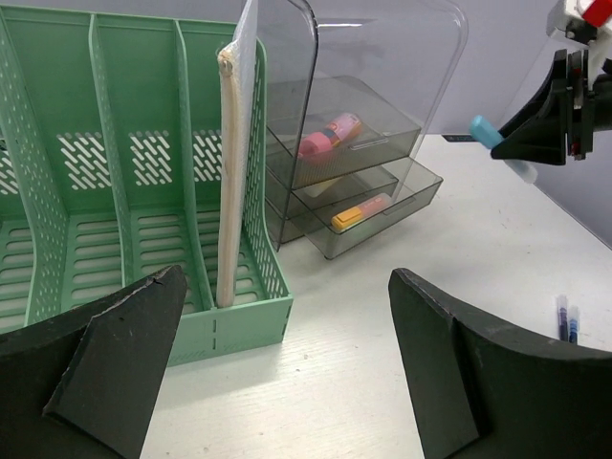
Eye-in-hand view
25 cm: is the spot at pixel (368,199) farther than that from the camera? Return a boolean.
True
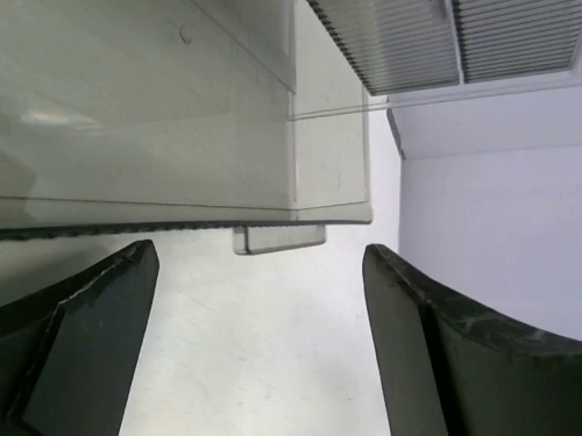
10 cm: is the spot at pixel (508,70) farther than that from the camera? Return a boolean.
True
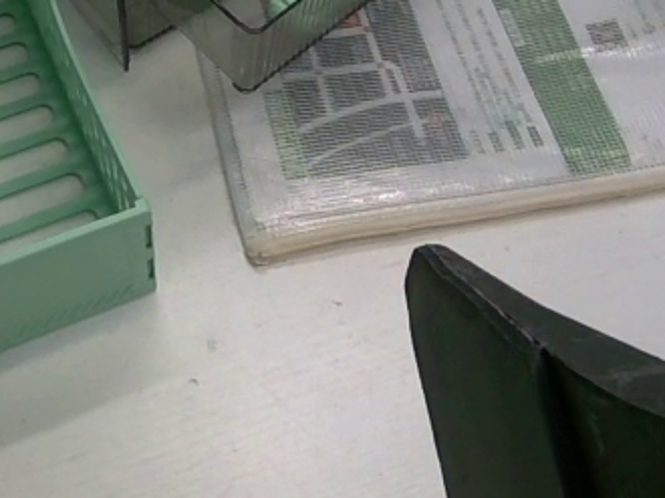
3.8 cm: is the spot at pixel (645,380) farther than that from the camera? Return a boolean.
True
